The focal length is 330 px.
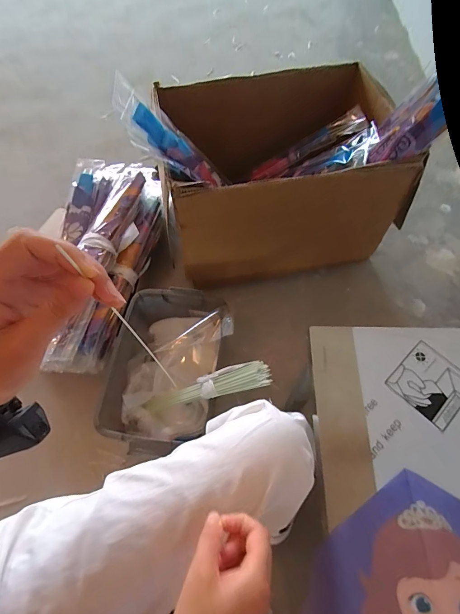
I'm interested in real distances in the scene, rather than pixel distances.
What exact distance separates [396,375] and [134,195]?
2.822ft

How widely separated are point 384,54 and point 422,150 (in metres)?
1.404

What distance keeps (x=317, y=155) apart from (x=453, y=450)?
2.736 feet

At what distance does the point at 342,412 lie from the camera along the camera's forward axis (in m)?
0.462

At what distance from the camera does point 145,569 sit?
0.305m

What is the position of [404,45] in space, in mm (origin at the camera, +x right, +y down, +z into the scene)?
(887, -1327, 1697)

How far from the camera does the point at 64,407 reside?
1049 millimetres

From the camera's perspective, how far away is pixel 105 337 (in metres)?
0.885

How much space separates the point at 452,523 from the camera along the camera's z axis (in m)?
0.388

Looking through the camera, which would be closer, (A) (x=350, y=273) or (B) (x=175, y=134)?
(B) (x=175, y=134)

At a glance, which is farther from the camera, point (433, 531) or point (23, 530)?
point (433, 531)

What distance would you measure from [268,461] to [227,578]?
0.354 feet

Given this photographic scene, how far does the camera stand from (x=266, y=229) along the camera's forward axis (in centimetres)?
86.0

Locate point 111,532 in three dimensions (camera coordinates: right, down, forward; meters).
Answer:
(-0.111, 0.211, 0.313)

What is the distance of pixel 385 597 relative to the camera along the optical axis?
357mm

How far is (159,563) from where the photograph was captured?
0.307 meters

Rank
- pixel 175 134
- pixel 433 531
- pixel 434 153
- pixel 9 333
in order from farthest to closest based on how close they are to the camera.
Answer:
pixel 434 153 → pixel 175 134 → pixel 433 531 → pixel 9 333

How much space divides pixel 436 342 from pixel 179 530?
1.389 ft

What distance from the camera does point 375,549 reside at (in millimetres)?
379

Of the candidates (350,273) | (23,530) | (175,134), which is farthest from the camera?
(350,273)

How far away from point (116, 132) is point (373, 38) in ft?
4.641

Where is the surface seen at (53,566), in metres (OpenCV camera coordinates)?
(-0.159, 0.233, 0.301)

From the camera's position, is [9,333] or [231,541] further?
[231,541]
